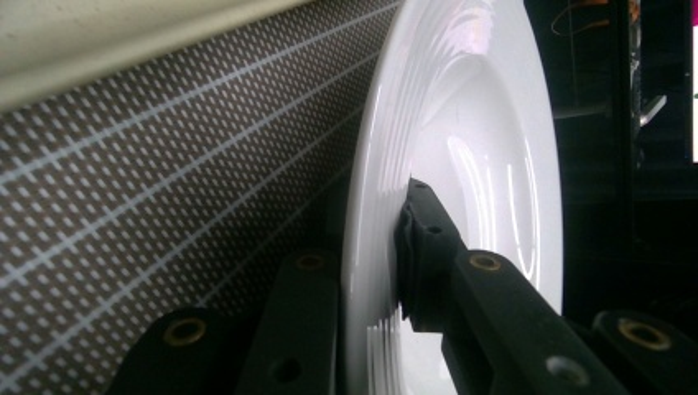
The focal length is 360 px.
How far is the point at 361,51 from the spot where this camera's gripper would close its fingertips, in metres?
0.058

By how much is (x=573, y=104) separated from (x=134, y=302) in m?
1.692

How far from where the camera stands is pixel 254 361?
49 mm

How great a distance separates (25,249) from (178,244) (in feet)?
0.078

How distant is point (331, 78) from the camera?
11.1 cm

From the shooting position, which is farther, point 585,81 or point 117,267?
point 585,81

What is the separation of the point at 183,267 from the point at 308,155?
0.149 feet

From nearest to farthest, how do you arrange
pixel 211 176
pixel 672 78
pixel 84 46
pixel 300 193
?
pixel 84 46
pixel 211 176
pixel 300 193
pixel 672 78

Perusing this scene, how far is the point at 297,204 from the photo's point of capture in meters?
0.100

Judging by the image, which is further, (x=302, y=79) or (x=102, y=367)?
(x=302, y=79)

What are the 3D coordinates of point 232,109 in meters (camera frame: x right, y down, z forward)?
(-0.027, -0.021, 0.084)

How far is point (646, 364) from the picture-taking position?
0.163 feet

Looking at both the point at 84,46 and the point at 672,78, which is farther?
the point at 672,78

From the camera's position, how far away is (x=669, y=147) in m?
1.374

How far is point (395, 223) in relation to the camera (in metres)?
0.083

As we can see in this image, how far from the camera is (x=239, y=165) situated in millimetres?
85

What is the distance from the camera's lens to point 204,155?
7.8cm

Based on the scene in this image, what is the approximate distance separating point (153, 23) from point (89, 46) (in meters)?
0.012

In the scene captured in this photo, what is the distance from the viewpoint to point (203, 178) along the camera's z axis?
7.8 cm

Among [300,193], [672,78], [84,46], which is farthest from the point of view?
[672,78]

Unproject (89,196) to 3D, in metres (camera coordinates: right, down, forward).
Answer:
(-0.045, 0.000, 0.062)

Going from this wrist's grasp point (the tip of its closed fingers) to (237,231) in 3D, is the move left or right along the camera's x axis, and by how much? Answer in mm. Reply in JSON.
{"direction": "left", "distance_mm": 35}

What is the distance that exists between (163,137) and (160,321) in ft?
0.116

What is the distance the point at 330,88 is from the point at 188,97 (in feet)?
0.153

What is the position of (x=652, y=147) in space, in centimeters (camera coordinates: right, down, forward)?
(121.3, -19.9, 141.5)

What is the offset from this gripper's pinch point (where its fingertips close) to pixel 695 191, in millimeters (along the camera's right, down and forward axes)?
(1140, -25, 1066)

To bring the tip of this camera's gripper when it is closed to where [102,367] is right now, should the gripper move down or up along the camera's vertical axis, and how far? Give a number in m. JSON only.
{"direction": "down", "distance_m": 0.024}
